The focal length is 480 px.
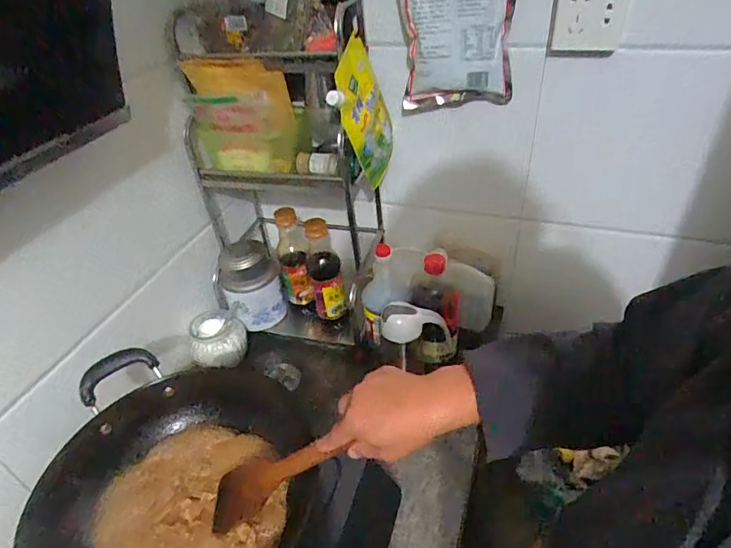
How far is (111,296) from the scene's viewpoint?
2.793 ft

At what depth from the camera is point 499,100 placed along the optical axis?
0.783m

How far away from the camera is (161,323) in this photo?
910mm

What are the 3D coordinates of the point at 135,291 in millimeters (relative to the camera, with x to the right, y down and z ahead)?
(-422, 32, 877)

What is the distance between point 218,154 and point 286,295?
0.302m

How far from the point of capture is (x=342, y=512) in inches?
26.14

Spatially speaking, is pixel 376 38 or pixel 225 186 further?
pixel 225 186

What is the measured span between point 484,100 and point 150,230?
24.57 inches

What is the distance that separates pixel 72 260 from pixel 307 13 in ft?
1.814

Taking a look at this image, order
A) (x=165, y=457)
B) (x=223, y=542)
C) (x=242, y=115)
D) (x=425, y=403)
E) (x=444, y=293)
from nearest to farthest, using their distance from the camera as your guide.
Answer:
(x=425, y=403) < (x=223, y=542) < (x=165, y=457) < (x=242, y=115) < (x=444, y=293)

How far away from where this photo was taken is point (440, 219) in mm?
972

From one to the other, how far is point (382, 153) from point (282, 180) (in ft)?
0.568

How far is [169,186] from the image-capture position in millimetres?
851

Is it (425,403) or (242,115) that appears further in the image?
(242,115)

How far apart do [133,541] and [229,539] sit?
0.114 m

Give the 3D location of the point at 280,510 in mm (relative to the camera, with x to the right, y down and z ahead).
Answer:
(-103, 289, 583)

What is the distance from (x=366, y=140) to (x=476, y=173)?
29.1 centimetres

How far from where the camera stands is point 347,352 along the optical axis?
2.974 ft

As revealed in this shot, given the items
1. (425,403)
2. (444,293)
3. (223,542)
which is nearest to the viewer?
(425,403)

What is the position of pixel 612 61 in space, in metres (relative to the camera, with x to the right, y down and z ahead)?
(0.359, -0.310, 0.695)

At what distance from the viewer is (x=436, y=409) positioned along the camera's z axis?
443 mm

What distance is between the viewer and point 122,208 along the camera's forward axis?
2.720 ft

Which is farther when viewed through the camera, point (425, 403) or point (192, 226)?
point (192, 226)
